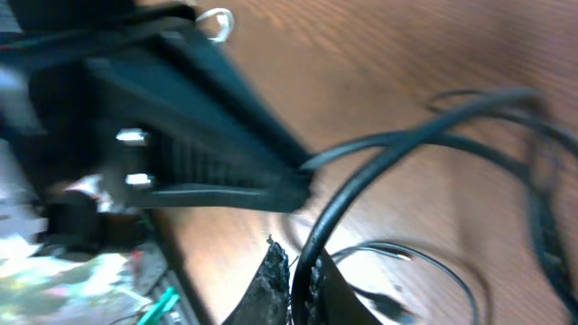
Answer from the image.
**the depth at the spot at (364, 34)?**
about 396 mm

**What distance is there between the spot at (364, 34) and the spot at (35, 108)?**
about 394 mm

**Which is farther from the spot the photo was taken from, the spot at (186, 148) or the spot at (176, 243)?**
the spot at (176, 243)

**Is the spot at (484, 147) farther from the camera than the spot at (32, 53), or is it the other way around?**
the spot at (484, 147)

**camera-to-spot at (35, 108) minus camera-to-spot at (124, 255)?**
about -378 mm

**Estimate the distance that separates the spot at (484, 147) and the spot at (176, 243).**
about 441 mm

